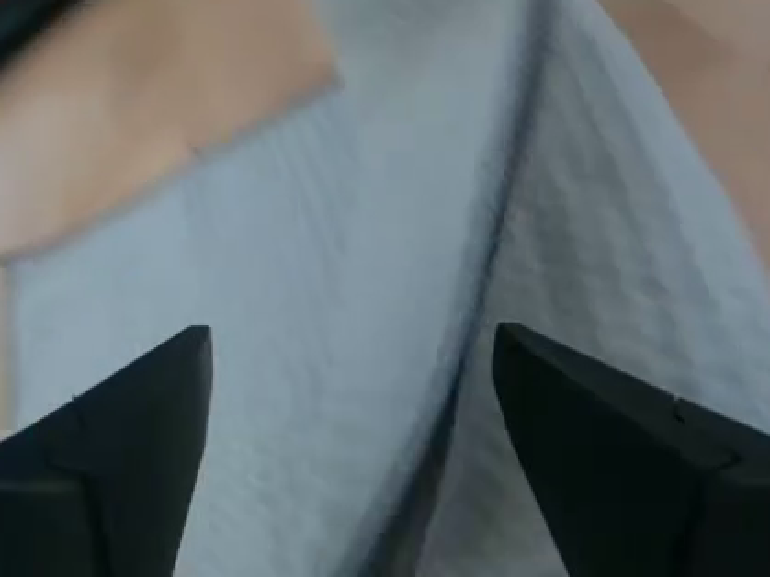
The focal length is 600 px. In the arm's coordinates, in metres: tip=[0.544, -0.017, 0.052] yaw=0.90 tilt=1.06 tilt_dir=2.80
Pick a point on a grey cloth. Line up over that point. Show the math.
Grey cloth: at (317, 243)
Going straight down, the gripper lands at: (449, 436)
Offset right in the image ≈ -0.033 m
Offset up in the image ≈ 0.068 m
Image right, in the arm's axes = (cos(yaw), sin(yaw)) = (cos(0.90), sin(0.90)) = (0.622, 0.783)
Image up, in the arm's axes = (-sin(yaw), cos(yaw)) = (-0.783, 0.622)
Move = offset right · image right + offset up · image up = -0.033 · (0.622, 0.783) + 0.068 · (-0.783, 0.622) = (-0.074, 0.016) m
Goal = tip + move = (0.544, -0.017) + (-0.074, 0.016) = (0.470, -0.001) m
Length of the move = √((-0.074)² + 0.016²) = 0.076 m
Already lined up (within 0.02 m)? 0.076 ≥ 0.02, so no
